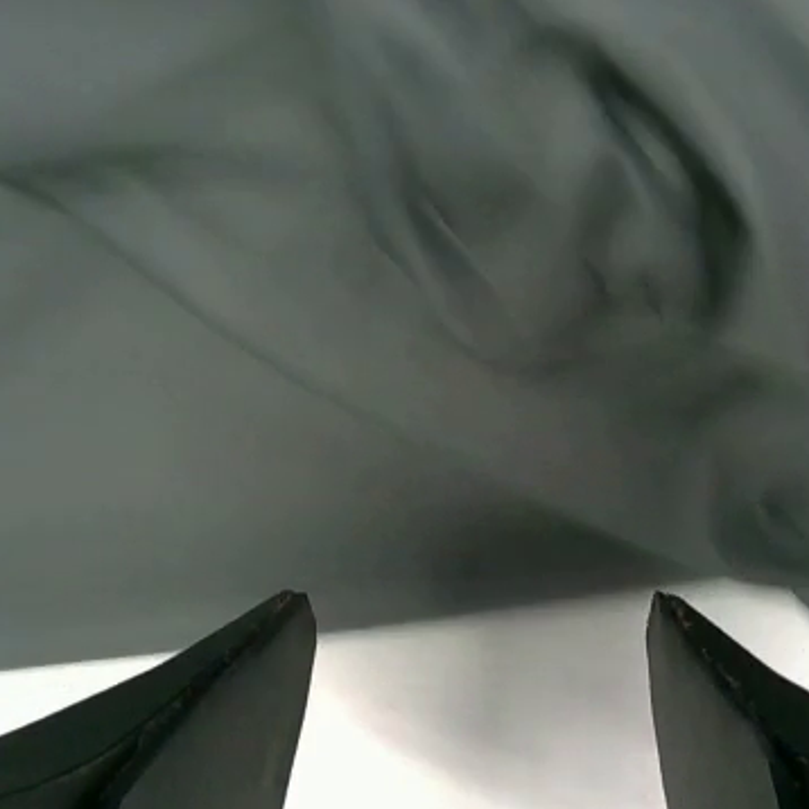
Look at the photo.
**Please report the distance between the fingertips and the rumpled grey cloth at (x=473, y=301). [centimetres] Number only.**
9.1

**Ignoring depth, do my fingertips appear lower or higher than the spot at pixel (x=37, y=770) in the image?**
higher

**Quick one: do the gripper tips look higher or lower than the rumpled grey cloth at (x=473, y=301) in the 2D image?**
lower

